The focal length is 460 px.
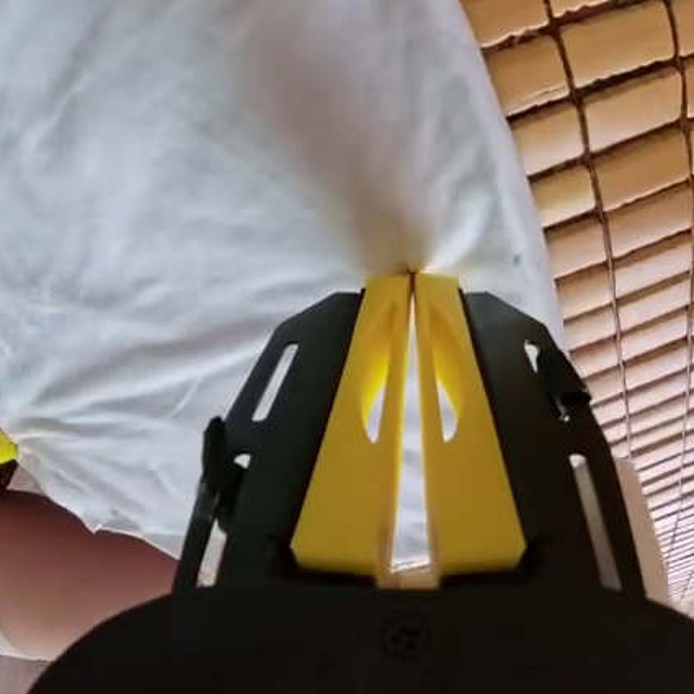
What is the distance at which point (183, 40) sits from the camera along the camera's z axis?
0.10 meters

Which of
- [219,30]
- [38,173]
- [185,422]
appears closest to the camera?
[219,30]

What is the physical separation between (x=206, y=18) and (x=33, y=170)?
3.08 inches

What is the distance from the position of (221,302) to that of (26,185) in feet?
0.26

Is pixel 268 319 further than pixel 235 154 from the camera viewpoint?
Yes

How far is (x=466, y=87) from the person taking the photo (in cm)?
10.1

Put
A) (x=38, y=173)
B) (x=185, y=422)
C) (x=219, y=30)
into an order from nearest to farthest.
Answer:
(x=219, y=30) < (x=38, y=173) < (x=185, y=422)

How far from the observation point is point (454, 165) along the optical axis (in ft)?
0.38

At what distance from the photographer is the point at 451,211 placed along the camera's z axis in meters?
0.12

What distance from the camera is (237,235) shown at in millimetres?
135

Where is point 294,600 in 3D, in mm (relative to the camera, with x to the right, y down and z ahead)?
(-7, 32, 54)

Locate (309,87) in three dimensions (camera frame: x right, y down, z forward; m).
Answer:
(-0.011, -0.065, 0.104)

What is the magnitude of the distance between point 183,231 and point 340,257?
0.05m

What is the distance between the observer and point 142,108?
0.363 ft

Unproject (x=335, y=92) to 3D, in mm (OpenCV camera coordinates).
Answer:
(-4, -64, 105)

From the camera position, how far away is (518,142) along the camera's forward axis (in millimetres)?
112

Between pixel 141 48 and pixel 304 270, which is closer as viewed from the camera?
pixel 141 48

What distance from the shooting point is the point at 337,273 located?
0.14m

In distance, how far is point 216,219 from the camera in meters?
0.13

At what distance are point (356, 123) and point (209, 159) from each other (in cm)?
4.3

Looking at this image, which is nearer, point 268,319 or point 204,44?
point 204,44

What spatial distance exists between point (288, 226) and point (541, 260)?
81mm

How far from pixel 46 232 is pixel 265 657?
0.15 metres
